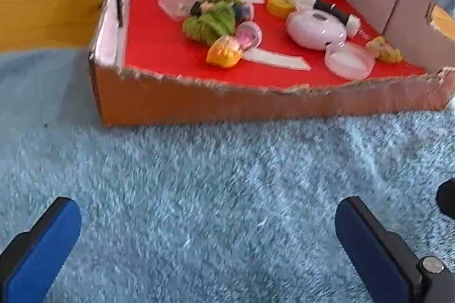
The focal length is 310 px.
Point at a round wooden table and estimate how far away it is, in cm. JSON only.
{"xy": [5, 3], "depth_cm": 28.0}
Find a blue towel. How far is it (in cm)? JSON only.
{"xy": [196, 164], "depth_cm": 15.7}
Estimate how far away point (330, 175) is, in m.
0.160
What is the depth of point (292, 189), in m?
0.152
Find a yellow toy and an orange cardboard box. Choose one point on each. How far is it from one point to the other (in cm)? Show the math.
Yellow toy: at (224, 54), depth ≈ 19.7 cm
Orange cardboard box: at (257, 99), depth ≈ 14.7 cm
Gap in the image plane ≈ 3.4 cm
Depth gap = 19.7 - 14.7 = 5.0 cm
Total distance = sqrt(gap in the image plane^2 + depth gap^2) = sqrt(3.4^2 + 5.0^2) = 6.0 cm
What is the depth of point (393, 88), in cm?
16.2
